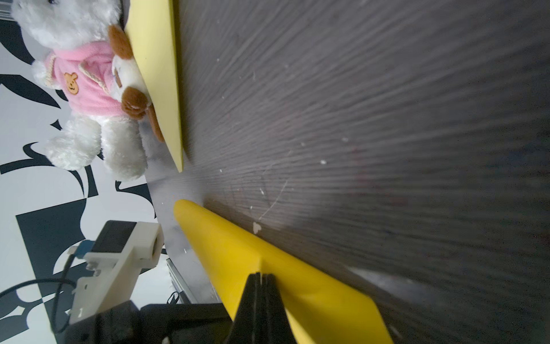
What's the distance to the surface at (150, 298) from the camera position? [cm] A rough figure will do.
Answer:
About 66 centimeters
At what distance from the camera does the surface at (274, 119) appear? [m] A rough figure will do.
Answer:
About 0.09 meters
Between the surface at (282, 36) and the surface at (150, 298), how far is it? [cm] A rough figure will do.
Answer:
About 84 centimeters
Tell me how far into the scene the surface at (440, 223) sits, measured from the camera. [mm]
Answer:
About 49 millimeters
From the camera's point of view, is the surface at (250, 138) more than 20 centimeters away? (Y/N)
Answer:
N
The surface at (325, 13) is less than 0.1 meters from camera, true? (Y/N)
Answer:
Y
